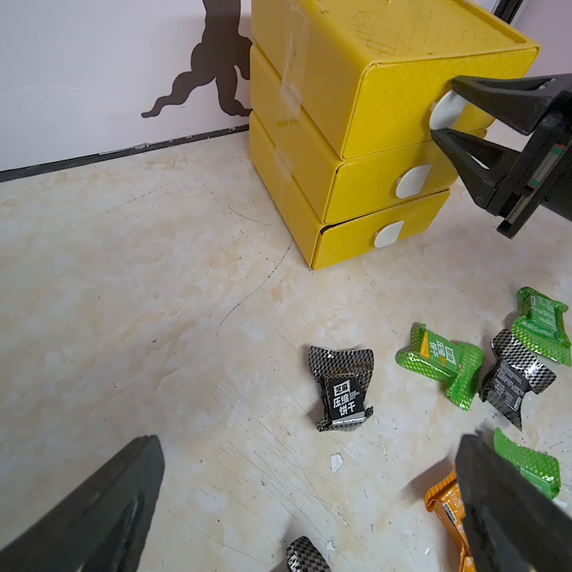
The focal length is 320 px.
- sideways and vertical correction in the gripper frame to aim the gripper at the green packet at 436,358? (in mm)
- Right: 139 mm; down: 134 mm.
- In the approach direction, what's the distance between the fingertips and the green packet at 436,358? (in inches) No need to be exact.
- 8 in.
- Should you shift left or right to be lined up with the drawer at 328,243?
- Right.
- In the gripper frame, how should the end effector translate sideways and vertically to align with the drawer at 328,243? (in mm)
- Right: 29 mm; down: 41 mm.
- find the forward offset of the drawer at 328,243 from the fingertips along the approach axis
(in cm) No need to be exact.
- 26 cm.
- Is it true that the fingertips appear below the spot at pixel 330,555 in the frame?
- No.
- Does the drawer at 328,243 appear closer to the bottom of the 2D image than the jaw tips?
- No.
